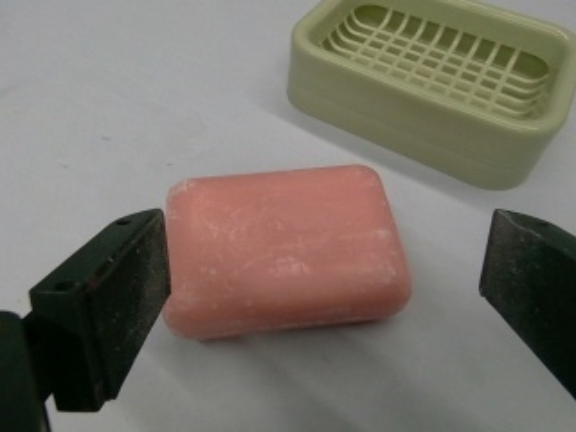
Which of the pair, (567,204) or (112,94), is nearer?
(567,204)

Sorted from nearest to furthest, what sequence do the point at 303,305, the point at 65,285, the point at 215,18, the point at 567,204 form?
the point at 65,285
the point at 303,305
the point at 567,204
the point at 215,18

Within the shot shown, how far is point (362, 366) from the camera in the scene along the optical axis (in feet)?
0.427

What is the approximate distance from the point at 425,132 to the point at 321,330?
9.3cm

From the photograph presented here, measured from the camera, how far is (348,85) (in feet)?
0.555

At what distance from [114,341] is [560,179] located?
188 millimetres

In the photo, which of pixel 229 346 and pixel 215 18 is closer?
pixel 229 346

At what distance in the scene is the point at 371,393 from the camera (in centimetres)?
12.6

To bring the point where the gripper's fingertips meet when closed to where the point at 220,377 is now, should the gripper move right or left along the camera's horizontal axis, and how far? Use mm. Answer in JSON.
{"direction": "left", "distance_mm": 32}

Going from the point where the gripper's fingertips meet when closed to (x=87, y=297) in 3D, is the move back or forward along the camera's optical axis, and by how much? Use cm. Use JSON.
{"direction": "back", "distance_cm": 4.9}

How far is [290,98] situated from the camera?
197 mm

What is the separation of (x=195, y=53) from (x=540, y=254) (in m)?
0.206

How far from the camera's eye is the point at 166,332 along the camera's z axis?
13.7cm

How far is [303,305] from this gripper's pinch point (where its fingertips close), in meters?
0.021

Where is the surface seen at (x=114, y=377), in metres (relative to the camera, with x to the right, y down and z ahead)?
(-0.031, 0.029, 0.069)

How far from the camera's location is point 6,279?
14.7 cm

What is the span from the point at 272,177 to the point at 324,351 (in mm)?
62

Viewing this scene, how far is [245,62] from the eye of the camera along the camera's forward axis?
219mm

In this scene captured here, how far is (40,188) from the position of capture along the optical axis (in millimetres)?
171

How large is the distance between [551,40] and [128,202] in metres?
0.207

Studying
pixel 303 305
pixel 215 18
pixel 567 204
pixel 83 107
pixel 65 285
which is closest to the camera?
pixel 65 285

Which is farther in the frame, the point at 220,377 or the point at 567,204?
the point at 567,204

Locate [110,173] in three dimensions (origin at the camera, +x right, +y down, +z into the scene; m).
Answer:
(-0.079, -0.019, 0.175)

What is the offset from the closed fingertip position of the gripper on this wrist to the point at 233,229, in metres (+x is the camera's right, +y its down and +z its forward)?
(-0.028, -0.002, 0.012)

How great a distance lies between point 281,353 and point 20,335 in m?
0.088

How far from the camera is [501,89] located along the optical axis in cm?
18.4

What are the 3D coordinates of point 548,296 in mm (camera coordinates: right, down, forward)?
(51, 16, 75)
